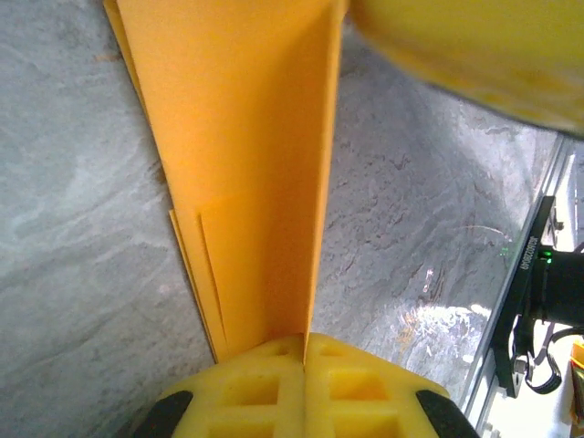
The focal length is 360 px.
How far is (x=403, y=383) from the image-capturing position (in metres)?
0.065

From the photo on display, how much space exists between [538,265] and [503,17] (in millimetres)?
305

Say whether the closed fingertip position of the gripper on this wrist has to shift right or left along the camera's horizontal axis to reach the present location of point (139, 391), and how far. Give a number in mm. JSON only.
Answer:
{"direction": "left", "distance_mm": 31}

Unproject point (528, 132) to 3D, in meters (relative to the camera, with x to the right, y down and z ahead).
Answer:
(0.195, -0.073, 0.298)

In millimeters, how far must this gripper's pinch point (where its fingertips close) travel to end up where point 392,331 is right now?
61

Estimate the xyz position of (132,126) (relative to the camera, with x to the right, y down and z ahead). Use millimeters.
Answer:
(-30, -17, 65)

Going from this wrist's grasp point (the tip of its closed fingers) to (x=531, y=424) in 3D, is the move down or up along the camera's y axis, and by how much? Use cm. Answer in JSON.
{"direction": "down", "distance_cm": 17.7}

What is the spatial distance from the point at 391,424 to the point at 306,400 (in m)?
0.015

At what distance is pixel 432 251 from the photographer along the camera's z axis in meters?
0.164

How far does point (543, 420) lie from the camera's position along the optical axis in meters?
0.416

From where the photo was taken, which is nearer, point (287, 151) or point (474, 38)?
point (474, 38)

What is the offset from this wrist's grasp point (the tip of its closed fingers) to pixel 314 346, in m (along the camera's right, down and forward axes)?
(0.003, -0.006, -0.011)

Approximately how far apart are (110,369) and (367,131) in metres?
0.098

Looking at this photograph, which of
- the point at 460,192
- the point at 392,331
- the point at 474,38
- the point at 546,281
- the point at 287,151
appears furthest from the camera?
the point at 546,281

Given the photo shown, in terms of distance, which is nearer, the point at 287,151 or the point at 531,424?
the point at 287,151

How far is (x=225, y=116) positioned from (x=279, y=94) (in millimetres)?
16

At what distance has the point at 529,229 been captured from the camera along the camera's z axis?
0.320 m

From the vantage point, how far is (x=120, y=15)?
6.1 cm

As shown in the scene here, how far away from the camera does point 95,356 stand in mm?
62

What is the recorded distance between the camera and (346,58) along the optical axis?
110 millimetres

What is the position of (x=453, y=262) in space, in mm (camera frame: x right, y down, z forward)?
(81, 22, 184)

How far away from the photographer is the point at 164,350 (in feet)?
0.235

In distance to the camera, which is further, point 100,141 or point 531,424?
point 531,424

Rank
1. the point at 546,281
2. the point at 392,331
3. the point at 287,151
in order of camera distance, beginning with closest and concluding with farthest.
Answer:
the point at 287,151, the point at 392,331, the point at 546,281

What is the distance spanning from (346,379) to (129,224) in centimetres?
5.1

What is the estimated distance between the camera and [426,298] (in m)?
0.162

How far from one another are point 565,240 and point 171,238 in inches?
19.59
